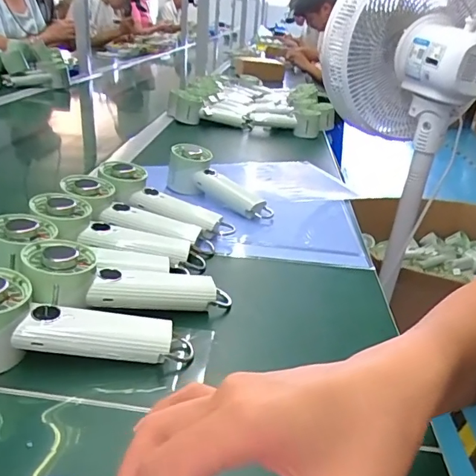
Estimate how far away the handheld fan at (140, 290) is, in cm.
44.3
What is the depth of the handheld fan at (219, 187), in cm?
71.2
